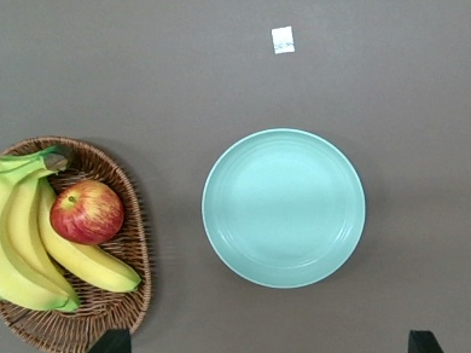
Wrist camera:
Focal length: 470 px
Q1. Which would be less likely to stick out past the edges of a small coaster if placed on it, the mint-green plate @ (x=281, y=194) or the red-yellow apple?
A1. the red-yellow apple

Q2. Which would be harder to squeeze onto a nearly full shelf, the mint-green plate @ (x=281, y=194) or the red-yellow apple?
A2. the mint-green plate

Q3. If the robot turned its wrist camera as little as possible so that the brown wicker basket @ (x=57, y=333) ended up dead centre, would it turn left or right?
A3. left

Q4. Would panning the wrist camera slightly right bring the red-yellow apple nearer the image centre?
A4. no

